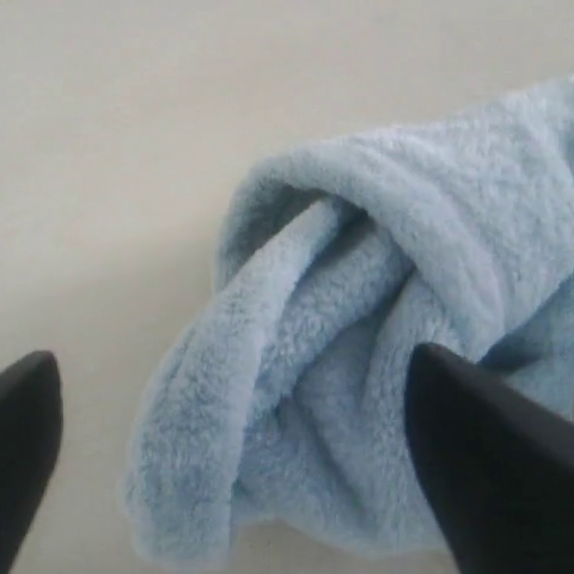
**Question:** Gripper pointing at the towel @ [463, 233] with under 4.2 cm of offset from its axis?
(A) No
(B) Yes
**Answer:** A

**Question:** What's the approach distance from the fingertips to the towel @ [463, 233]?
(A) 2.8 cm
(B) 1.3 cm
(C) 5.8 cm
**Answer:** C

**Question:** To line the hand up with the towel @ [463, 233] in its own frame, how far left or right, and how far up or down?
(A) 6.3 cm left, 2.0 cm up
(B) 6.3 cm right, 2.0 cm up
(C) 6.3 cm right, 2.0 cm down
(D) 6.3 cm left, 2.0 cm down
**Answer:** B

